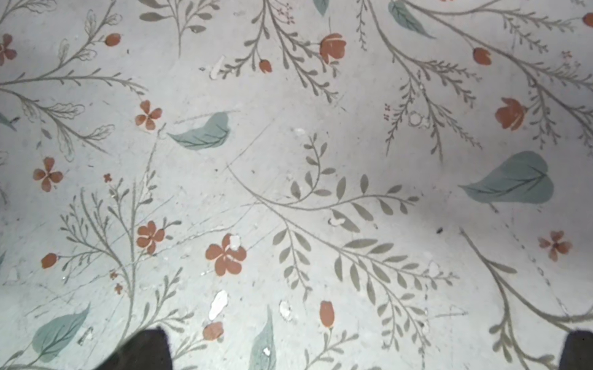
Q: Pixel [42, 68]: more than 53 cm from the lens or not? (yes/no)
A: no
Q: Find the distance between pixel [207, 229] and the camera. I need it in centimeters. Digits only.
A: 19.2
Q: From where this photo was taken, how far away is pixel [512, 177], in centimeters? Digits only.
A: 15.2
Q: pixel [236, 182] or pixel [530, 153] nearer to camera
A: pixel [530, 153]
